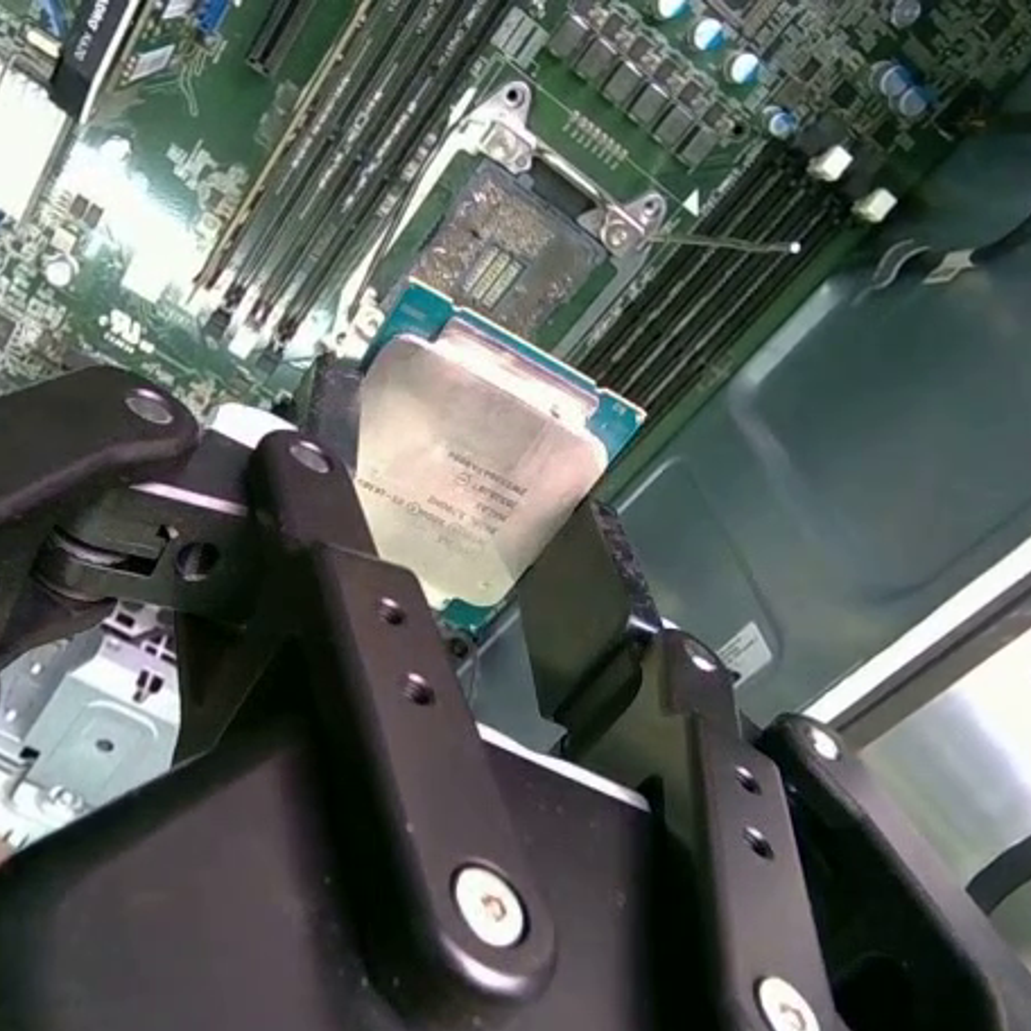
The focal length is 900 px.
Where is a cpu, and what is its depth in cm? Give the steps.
Location: (482, 489)
Edges: (358, 401), (563, 524)
Size in pixels = √((563 - 358)² + (524 - 401)²) = 239 px
Actual size ≈ 4.2 cm
Depth = focal length × actual size / size in pixels = 900 × 4.2 / 239 = 15.8 cm
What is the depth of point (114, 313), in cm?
30.9
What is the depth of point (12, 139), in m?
0.271
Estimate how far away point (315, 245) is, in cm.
29.2
